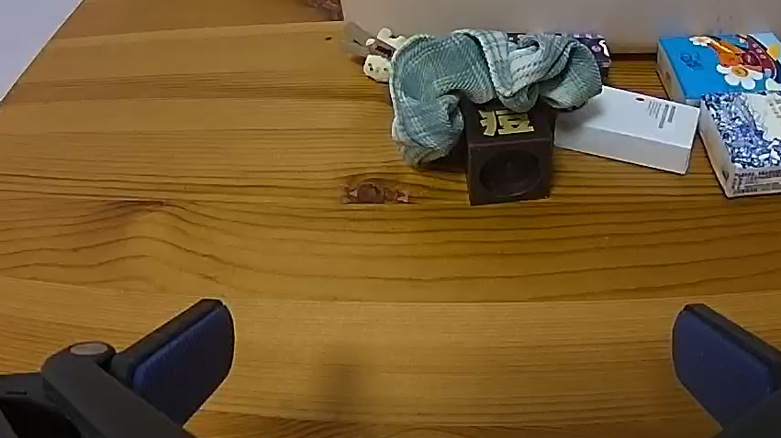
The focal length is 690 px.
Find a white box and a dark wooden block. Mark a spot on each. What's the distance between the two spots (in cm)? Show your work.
White box: at (632, 128), depth ≈ 28.4 cm
Dark wooden block: at (508, 155), depth ≈ 26.3 cm
Difference in the image plane ≈ 5.6 cm
Depth difference = 28.4 − 26.3 = 2.1 cm
Straight-line distance = √(difference in the image plane² + depth difference²) = √(5.6² + 2.1²) = 6.0 cm
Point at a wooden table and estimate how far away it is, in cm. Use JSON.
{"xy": [270, 262], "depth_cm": 25.6}
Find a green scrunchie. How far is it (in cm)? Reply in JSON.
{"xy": [481, 88], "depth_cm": 25.5}
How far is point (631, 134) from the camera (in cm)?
28.2
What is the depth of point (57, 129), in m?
0.326
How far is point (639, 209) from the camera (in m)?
0.269
